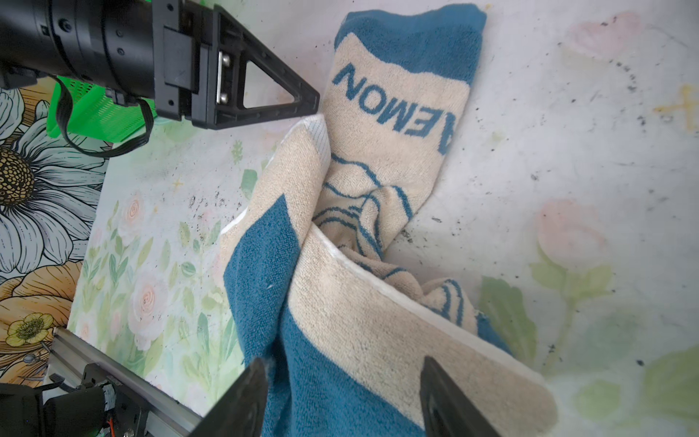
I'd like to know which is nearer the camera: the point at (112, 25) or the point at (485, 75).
The point at (112, 25).

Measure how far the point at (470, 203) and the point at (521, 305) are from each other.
7.4 cm.

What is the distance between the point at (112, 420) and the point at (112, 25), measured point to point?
45.1 cm.

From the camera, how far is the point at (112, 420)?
34.0 cm.

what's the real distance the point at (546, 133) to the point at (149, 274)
51.8 cm.

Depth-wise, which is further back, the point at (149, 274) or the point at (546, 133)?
The point at (149, 274).

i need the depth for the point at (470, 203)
18.8 cm.

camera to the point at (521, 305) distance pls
16.2 cm.

